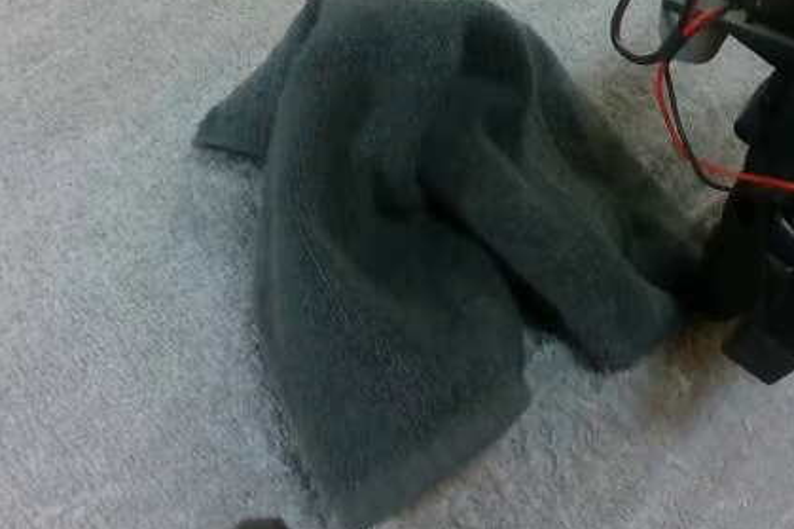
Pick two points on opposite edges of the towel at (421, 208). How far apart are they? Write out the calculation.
Actual size ≈ 15.4 cm
Edges: (256, 314), (587, 103)
Size in pixels = √((587 - 256)² + (314 - 103)²) = 393 px
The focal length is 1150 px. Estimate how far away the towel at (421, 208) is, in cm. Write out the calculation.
Distance = focal length × actual size / size in pixels = 1150 × 15.4 / 393 = 45.1 cm
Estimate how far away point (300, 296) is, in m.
0.399
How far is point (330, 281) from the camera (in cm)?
39.9
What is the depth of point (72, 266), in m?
0.414
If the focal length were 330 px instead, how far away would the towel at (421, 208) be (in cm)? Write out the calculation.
Distance = focal length × actual size / size in pixels = 330 × 15.4 / 393 = 12.9 cm
